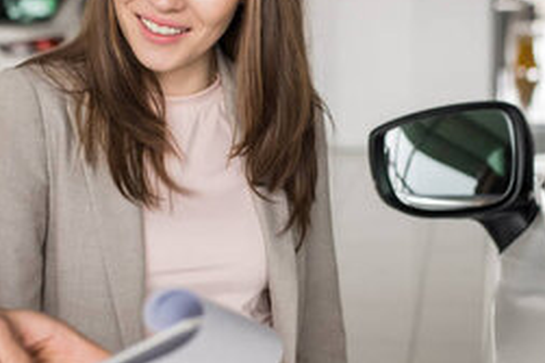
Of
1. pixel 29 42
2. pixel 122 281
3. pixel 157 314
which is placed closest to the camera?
pixel 157 314

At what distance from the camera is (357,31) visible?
30.3 ft

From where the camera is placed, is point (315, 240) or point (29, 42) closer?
point (315, 240)

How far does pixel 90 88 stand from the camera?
144 centimetres

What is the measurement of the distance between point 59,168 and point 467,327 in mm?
3719

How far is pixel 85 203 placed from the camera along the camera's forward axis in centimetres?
139

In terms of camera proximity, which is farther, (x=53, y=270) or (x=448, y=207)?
(x=448, y=207)

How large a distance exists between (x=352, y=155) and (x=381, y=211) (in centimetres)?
214

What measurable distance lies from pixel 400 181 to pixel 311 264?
0.27 meters

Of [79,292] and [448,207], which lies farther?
[448,207]

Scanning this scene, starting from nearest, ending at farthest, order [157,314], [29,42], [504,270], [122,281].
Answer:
[157,314], [122,281], [504,270], [29,42]

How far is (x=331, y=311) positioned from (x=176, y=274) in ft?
0.82

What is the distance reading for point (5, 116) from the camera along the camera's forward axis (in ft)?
4.53

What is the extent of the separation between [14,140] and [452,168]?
69 centimetres

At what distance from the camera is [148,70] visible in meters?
1.52

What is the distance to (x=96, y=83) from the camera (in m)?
1.44

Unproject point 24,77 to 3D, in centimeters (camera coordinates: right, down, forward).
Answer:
(-29, -12, 140)

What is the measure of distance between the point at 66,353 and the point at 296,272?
52 cm

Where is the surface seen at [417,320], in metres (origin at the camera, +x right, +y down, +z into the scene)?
(0.60, 0.58, 5.01)

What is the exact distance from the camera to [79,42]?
1503 mm

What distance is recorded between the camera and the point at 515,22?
1677cm

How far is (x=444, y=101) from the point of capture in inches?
358

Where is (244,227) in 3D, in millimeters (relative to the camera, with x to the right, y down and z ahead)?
(-35, 57, 1484)
